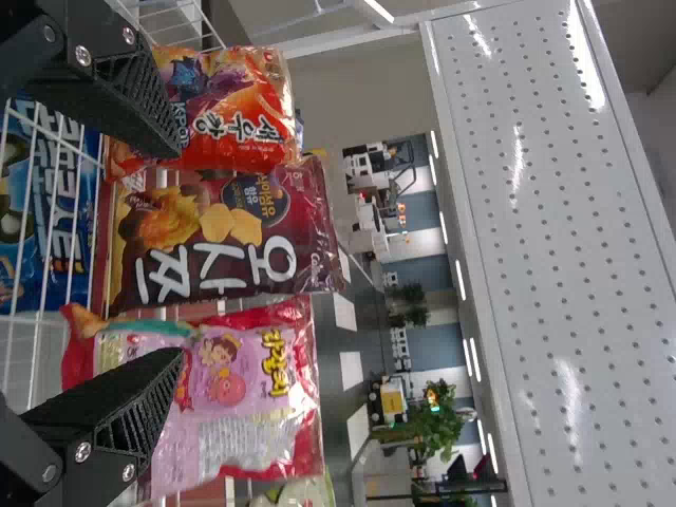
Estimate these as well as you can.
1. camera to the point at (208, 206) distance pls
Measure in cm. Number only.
40.6
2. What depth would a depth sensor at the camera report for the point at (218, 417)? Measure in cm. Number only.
34.0
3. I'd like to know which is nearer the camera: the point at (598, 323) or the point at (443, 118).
point at (598, 323)
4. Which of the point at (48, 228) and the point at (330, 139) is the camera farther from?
point at (330, 139)
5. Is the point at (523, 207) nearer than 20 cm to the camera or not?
No.
